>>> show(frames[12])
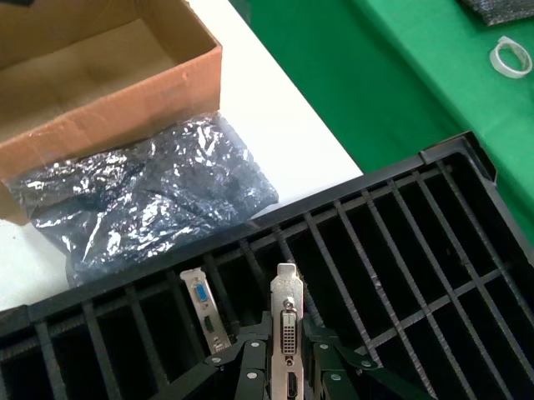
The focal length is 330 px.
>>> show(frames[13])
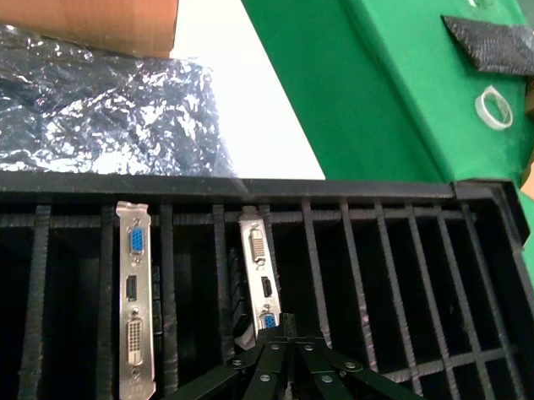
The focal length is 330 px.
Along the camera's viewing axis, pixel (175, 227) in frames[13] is 23.8cm out.
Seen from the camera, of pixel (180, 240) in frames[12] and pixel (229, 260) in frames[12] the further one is pixel (180, 240) in frames[12].
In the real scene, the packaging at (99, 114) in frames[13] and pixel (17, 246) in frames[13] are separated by 14.2cm, point to point.
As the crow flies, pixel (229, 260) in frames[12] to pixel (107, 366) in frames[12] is 14.0cm.
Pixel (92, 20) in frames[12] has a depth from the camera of 50.7cm.
